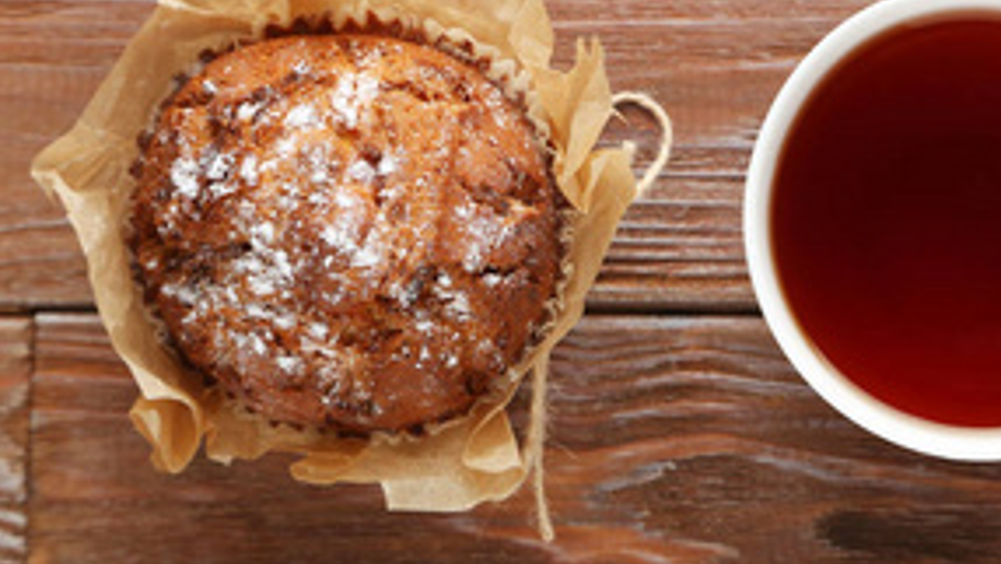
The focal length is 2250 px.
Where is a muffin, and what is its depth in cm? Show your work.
Location: (348, 229)
Edges: (134, 169), (554, 289)
Apparent size = √((554 - 134)² + (289 - 169)²) = 437 px
True size ≈ 8.0 cm
Distance from the camera = focal length × true size / apparent size = 2250 × 8.0 / 437 = 41.2 cm
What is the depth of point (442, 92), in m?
0.423
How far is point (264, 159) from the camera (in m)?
0.411
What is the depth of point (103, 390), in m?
0.471
